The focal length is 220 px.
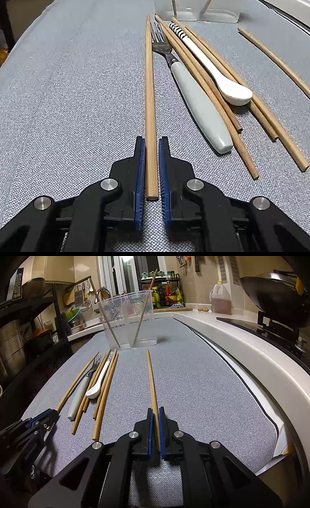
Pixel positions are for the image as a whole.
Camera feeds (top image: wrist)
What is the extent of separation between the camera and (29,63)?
0.674ft

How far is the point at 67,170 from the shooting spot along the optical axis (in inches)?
4.75

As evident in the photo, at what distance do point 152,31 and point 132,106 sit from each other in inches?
5.86

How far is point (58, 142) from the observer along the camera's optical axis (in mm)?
135

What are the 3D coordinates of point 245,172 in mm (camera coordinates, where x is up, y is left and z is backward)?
(-30, -56, -124)

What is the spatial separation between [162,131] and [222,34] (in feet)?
0.647

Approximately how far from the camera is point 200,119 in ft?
0.480

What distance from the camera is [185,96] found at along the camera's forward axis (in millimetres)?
165

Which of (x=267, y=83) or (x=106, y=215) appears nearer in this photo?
(x=106, y=215)

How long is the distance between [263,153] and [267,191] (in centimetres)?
2.9

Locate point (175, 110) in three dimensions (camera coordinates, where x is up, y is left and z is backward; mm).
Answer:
(11, -15, -161)

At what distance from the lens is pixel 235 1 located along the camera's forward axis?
0.938ft

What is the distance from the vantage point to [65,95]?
0.556ft

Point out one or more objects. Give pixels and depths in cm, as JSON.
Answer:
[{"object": "white-handled fork", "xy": [197, 102], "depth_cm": 15.5}, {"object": "grey mat", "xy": [68, 99], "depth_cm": 16.6}, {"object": "white spoon", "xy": [221, 78], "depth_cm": 17.9}, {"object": "wooden chopstick", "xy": [149, 99], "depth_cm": 16.3}]

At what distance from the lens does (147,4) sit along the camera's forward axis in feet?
1.161

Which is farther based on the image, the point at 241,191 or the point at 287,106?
the point at 287,106

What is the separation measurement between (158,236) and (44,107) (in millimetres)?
129

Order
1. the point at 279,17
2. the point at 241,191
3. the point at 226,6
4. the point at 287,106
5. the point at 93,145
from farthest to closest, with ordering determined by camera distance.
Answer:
the point at 279,17, the point at 226,6, the point at 287,106, the point at 93,145, the point at 241,191
